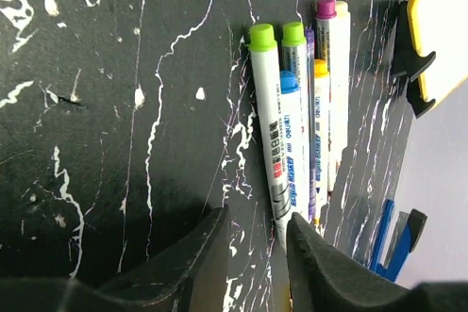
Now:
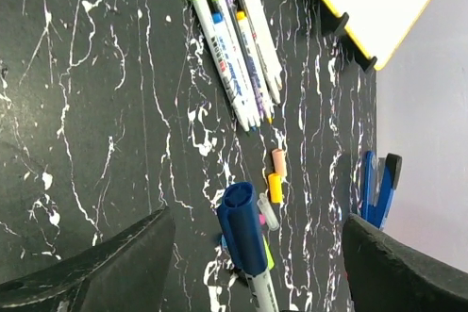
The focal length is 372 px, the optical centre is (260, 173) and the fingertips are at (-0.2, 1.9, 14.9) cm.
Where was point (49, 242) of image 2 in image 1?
out of view
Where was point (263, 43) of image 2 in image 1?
[336, 106]
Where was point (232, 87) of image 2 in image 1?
[286, 197]
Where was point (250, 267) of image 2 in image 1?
out of view
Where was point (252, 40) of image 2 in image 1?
[327, 107]
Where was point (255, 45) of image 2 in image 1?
[327, 114]
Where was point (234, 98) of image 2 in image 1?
[284, 214]
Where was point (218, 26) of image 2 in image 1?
[287, 98]
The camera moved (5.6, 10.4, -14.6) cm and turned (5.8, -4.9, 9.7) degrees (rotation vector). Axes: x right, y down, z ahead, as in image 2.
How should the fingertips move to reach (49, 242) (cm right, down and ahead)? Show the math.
In image 1: out of view, so can't triangulate
Depth by eye: about 20.3 cm
Right of the camera: about -11.7 cm
Down from the camera: about 3.9 cm
From the fingertips = (right, down, depth) - fingertips = (-11.7, 3.9, 20.3) - (-0.2, 1.9, 14.9) = (-11.5, 2.0, 5.4) cm
Between the fingers? no
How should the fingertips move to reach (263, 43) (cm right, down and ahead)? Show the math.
In image 1: (336, 106)
Lens distortion: small
With the camera's turn undone = (336, 106) rotated by (-5.8, 4.9, -9.7) degrees = (359, 129)
Disparity in x = 359 - 263 = 96 px
Pixels from centre = 359 - 260 = 99 px
Depth = (focal length * move right - pixels from centre * move ahead) / disparity = (372 * 5.6 - 99 * (-14.6)) / 96 = (2083.2 - (-1445.4)) / 96 = 3528.6 / 96 = 36.8 cm
Right of the camera = (x - centre x) * depth / focal length = (263 - 260) * 36.8 / 372 = 0.3 cm
Down from the camera = (y - centre y) * depth / focal length = (43 - 173) * 36.8 / 372 = -12.9 cm
From the fingertips = (right, down, depth) - fingertips = (0.3, -12.9, 36.8) - (-0.2, 1.9, 14.9) = (0.5, -14.8, 21.9) cm
Between the fingers? no
